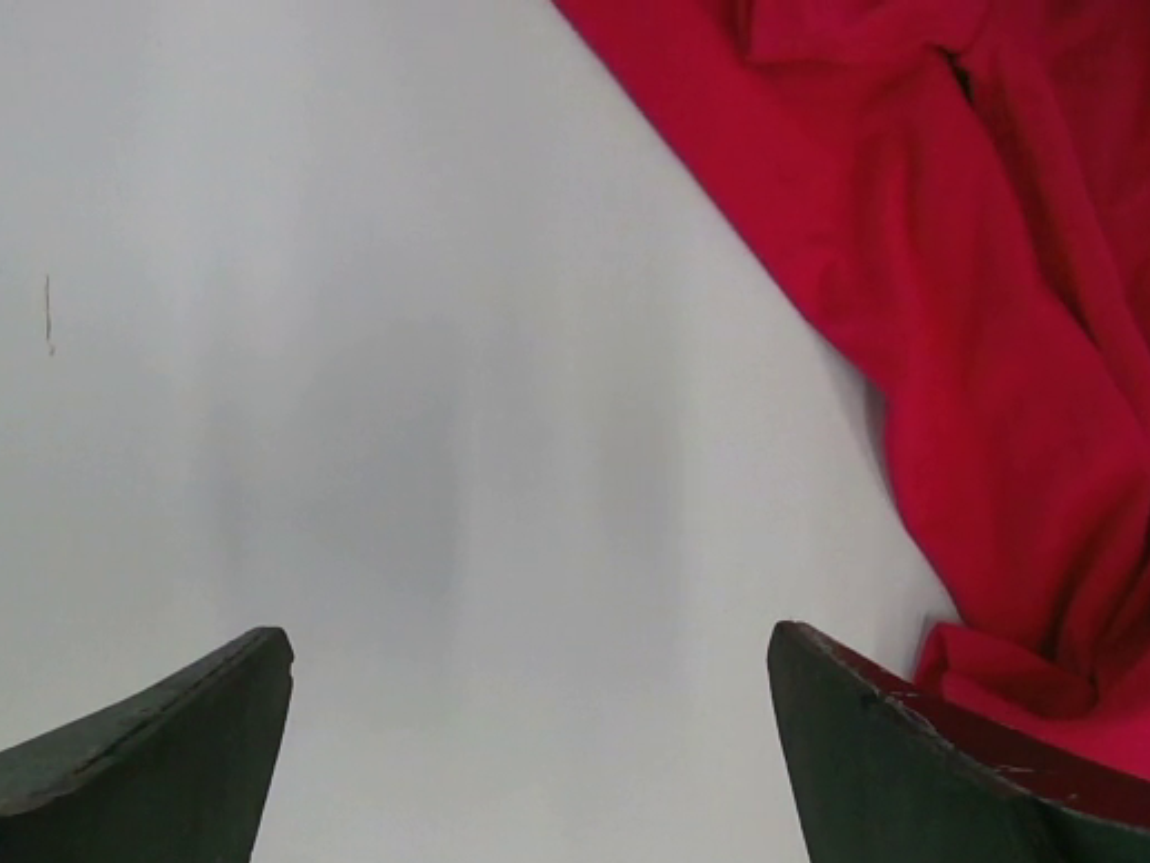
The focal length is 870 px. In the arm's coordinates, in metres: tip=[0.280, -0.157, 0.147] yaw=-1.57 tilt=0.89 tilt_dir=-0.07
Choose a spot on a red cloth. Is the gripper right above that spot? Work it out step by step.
Red cloth: pixel (982, 187)
Where the gripper would land: (495, 598)
Offset right in the image ≈ 0.161 m
Offset up in the image ≈ 0.135 m
Image right, in the arm's axes = (cos(yaw), sin(yaw)) = (cos(-1.57), sin(-1.57)) = (0.001, -1.000)
Image up, in the arm's axes = (-sin(yaw), cos(yaw)) = (1.000, 0.001)
Move = offset right × image right + offset up × image up = 0.161 × (0.001, -1.000) + 0.135 × (1.000, 0.001) = (0.135, -0.161) m
Target = tip + move = (0.280, -0.157) + (0.135, -0.161) = (0.415, -0.318) m
Distance to move = √(0.135² + (-0.161)²) = 0.210 m
Lined up (within 0.02 m)? 0.210 ≥ 0.02, so no
